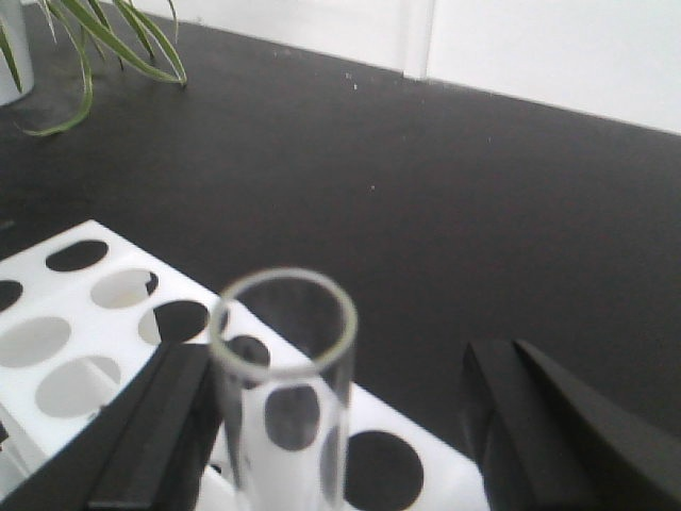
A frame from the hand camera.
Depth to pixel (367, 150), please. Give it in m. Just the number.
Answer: 0.524
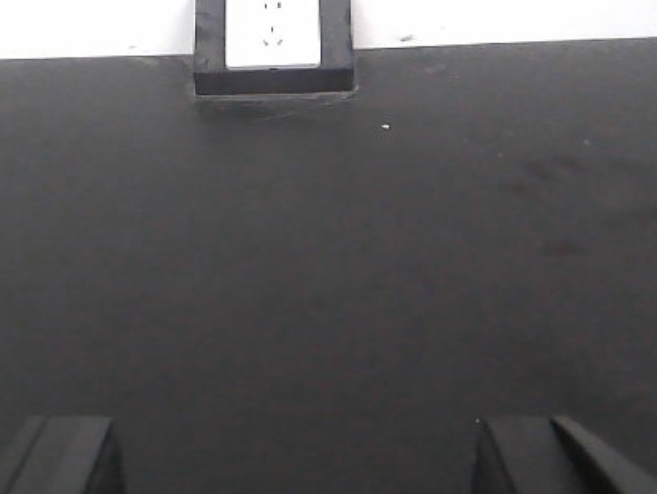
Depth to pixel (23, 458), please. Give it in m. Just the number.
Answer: 0.102
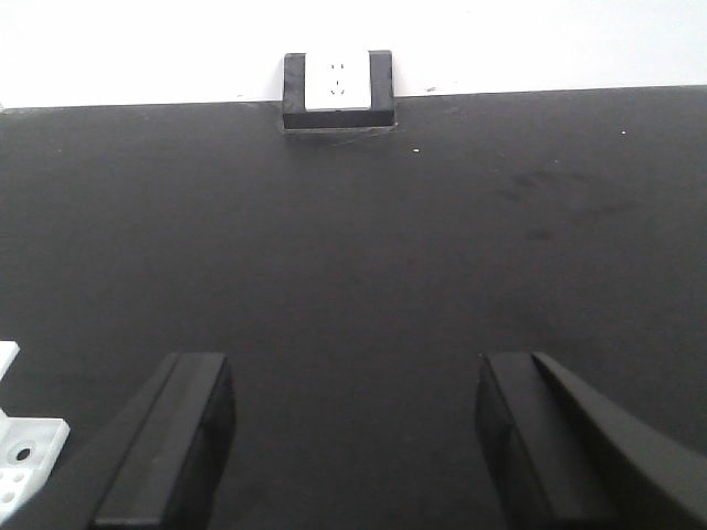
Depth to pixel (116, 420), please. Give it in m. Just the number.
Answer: 0.093
